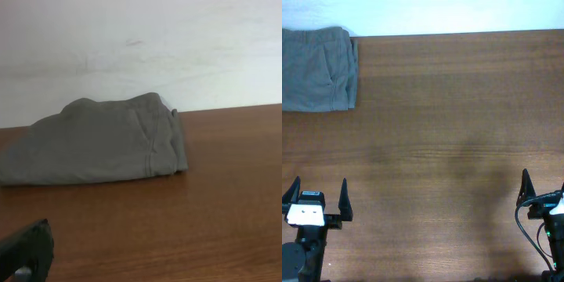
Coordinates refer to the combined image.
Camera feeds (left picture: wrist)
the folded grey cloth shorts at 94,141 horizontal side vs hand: left
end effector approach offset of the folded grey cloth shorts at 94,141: 34.4cm
